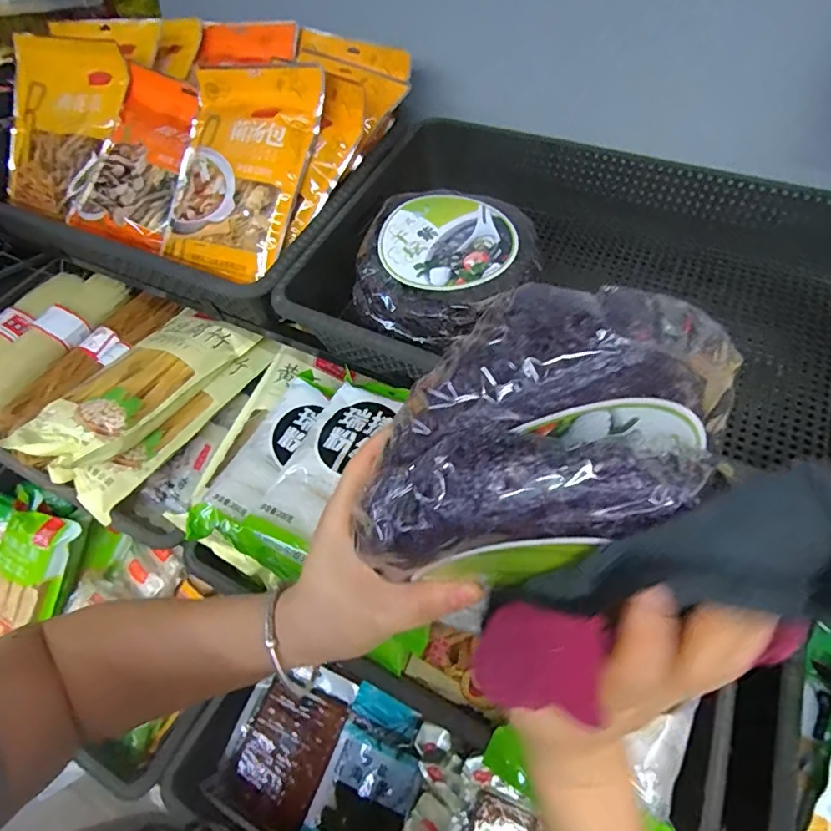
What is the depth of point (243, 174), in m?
0.62
